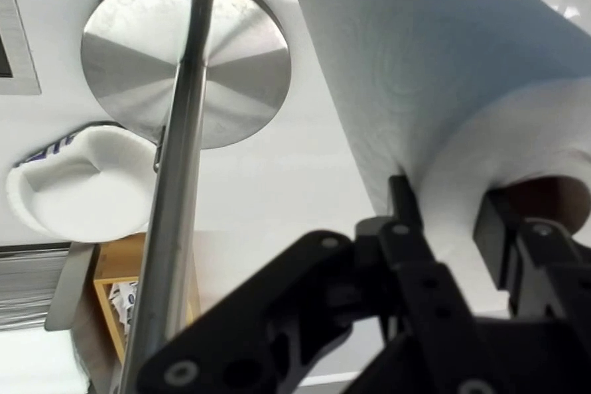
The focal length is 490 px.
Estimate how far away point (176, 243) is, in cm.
26.1
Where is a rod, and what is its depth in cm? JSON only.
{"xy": [159, 305], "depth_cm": 22.9}
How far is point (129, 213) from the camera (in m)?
0.475
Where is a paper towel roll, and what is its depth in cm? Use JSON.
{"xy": [489, 101], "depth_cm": 13.0}
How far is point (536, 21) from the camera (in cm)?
15.3
